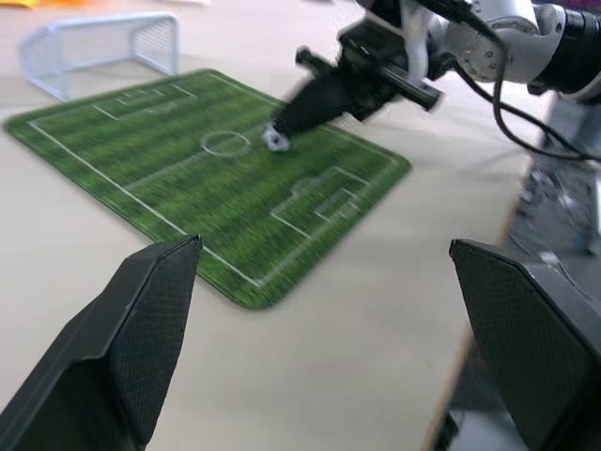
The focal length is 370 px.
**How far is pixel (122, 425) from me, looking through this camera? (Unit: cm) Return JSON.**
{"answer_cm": 6.4}

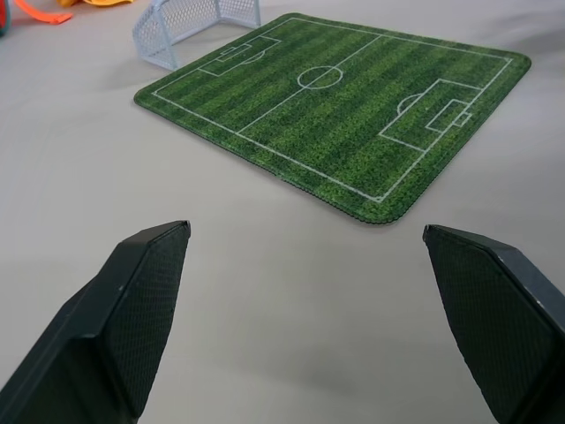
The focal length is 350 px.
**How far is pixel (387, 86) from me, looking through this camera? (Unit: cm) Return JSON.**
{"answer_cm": 23.8}

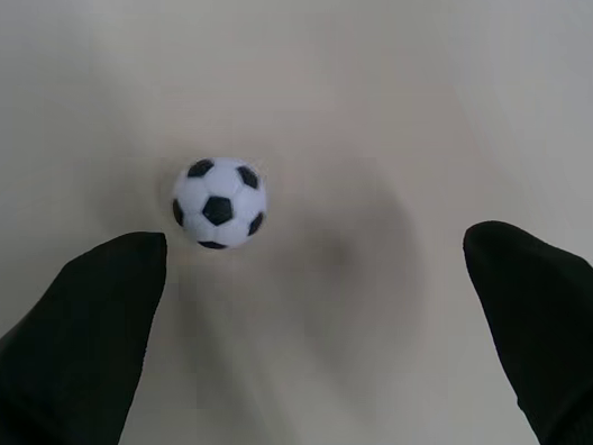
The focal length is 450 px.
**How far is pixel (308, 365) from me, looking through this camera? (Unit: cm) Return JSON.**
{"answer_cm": 11.1}

